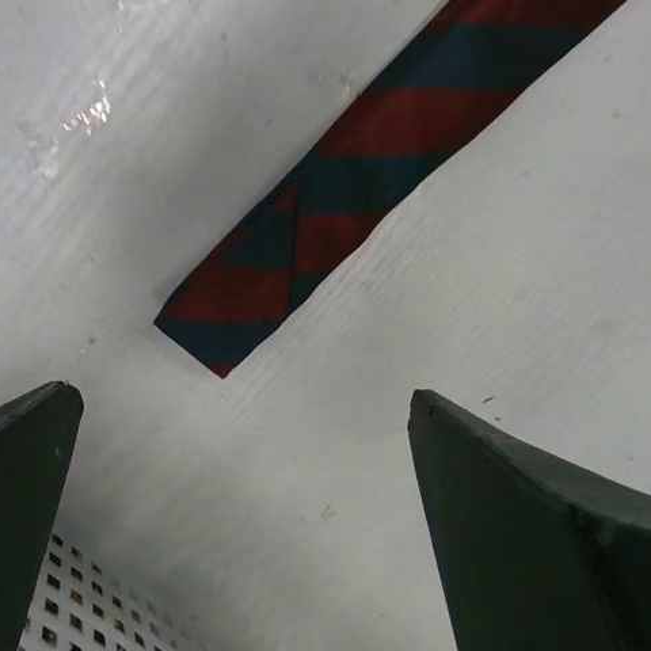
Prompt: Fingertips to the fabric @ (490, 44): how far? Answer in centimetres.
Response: 14.7 centimetres

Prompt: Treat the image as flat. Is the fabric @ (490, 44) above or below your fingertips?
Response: above

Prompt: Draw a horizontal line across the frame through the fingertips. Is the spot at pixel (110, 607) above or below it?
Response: below

